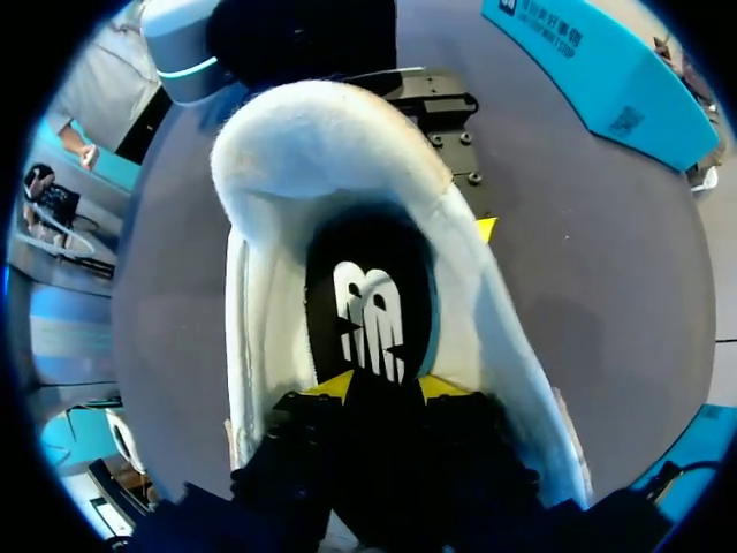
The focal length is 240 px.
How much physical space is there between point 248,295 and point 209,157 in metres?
0.237

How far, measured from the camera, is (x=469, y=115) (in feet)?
0.283

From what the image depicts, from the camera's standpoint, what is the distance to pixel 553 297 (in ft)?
0.432

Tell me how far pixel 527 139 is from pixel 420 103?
0.426ft

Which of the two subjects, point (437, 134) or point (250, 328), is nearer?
point (250, 328)

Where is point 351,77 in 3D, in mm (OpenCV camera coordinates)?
(-15, -91, 78)

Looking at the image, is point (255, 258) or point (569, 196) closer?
point (255, 258)

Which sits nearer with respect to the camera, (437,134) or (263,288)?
(263,288)

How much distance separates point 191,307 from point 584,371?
1.024ft

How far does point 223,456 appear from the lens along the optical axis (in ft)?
0.448

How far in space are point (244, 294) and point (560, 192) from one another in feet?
0.676

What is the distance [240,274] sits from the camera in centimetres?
6.2

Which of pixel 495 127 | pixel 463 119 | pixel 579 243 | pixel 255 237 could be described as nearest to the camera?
pixel 255 237

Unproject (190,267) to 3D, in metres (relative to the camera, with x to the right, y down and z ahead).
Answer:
(-0.172, -0.014, 0.164)

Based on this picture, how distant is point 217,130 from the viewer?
0.629ft

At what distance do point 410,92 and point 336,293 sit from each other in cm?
9.4

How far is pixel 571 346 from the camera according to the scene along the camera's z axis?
4.93 inches

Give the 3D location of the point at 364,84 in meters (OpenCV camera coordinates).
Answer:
(-0.009, -0.088, 0.081)

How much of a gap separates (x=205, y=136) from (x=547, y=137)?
1.209ft

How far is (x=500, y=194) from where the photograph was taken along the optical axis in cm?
14.6

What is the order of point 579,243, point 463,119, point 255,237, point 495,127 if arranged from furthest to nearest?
1. point 495,127
2. point 579,243
3. point 463,119
4. point 255,237

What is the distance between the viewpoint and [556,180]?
143 millimetres

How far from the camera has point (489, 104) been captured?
6.27 inches
